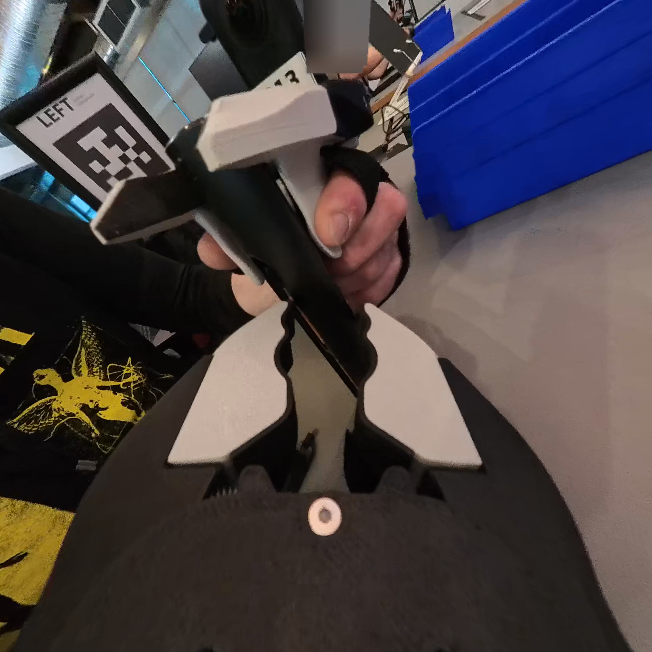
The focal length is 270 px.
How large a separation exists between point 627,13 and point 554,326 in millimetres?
175

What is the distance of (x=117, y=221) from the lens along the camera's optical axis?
0.295 feet

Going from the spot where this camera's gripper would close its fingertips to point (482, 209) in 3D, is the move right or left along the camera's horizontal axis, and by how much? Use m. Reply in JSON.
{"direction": "right", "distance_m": 0.142}

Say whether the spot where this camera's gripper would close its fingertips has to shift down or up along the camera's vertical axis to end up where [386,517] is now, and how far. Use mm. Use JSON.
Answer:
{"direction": "down", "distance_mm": 43}

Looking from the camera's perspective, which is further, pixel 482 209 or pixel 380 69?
pixel 380 69

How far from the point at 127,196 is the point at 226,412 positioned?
82mm

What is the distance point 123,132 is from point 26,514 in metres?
0.731

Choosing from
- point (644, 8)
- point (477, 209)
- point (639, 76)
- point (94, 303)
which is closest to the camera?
point (644, 8)

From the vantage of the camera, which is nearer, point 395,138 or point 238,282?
point 238,282

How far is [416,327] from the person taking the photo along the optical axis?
21.5cm

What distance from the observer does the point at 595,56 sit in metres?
0.164

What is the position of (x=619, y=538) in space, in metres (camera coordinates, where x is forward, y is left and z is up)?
(0.098, -0.105, -0.076)

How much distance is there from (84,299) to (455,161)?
41.6 cm

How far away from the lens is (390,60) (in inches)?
39.37

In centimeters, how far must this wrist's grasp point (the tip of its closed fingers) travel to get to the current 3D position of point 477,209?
19.7

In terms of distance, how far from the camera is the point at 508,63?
31.0 centimetres

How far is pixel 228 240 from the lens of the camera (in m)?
0.127

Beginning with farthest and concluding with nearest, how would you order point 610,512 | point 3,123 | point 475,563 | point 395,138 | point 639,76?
point 395,138
point 3,123
point 639,76
point 610,512
point 475,563

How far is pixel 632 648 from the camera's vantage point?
8.3cm

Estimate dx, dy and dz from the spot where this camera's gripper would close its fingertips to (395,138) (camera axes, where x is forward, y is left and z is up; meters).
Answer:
(0.788, -0.236, 0.631)

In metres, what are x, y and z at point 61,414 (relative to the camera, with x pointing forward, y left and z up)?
(0.264, 0.256, -0.085)

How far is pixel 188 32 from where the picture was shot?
3869 mm

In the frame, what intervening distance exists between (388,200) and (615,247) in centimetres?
15.0

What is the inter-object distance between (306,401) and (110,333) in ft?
0.876

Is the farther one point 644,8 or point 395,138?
point 395,138

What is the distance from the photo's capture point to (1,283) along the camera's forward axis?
0.262 m

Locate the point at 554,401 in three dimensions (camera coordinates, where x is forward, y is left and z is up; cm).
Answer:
(13.5, -11.3, -3.7)
